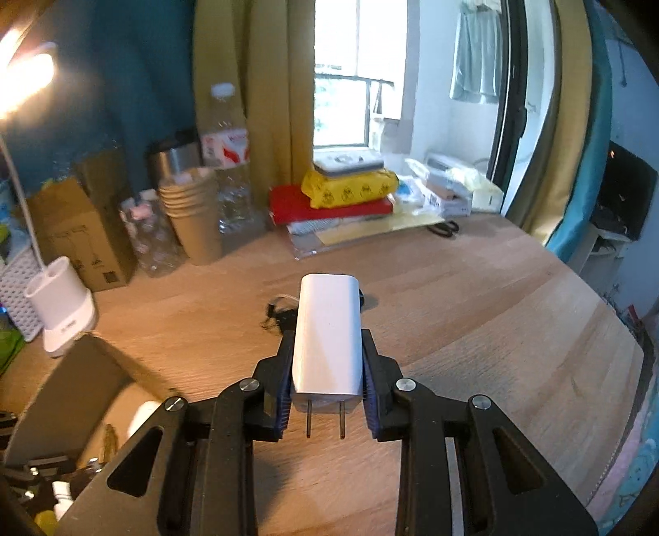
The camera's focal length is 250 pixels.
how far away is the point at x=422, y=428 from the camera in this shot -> Looking through the camera, the point at x=422, y=428 is about 5.7 centimetres away.
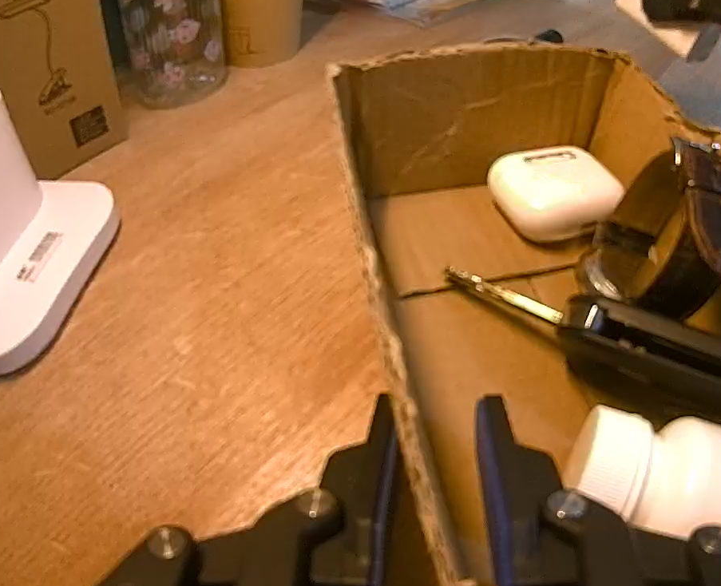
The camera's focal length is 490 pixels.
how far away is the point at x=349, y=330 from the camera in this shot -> Looking through the camera, the point at x=349, y=330 is about 16.7 centimetres away.
